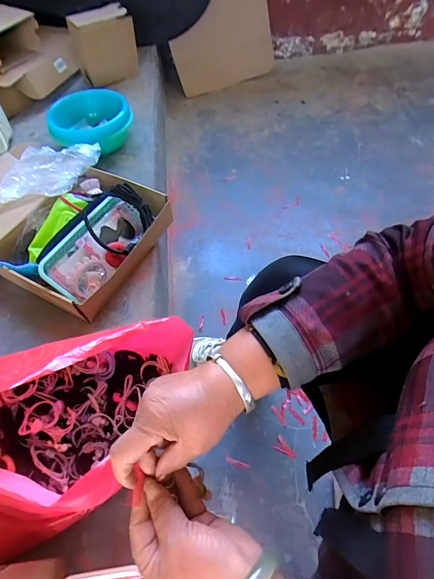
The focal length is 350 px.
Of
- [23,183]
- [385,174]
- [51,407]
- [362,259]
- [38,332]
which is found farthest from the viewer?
[385,174]

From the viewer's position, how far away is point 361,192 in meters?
1.17

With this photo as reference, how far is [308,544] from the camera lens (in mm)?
651

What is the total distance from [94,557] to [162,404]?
0.39 meters

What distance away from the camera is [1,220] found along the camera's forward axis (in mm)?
817

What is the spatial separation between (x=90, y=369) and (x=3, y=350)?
291 mm

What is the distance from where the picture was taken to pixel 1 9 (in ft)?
4.19

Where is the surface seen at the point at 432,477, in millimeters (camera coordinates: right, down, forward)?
(127, 111, 207)

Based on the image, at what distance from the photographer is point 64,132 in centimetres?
101.1

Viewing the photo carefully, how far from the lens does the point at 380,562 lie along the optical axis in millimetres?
262

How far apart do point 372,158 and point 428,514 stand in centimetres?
126.0

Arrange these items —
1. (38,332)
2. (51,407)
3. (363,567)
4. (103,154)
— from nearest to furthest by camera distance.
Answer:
1. (363,567)
2. (51,407)
3. (38,332)
4. (103,154)

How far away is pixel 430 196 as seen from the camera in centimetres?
110.0

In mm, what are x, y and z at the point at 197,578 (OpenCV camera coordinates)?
(-14, 201, 244)

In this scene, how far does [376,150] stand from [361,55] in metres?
0.68

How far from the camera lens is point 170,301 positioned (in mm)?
987

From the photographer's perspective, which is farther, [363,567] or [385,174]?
[385,174]

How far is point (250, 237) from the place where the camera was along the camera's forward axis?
3.583ft

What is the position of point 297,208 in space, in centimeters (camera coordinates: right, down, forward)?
(26.4, -26.6, 115.6)

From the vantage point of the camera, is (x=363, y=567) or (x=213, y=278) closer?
(x=363, y=567)

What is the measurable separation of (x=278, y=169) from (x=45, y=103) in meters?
0.90

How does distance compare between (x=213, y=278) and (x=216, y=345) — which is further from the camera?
(x=213, y=278)

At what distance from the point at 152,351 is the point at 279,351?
332mm
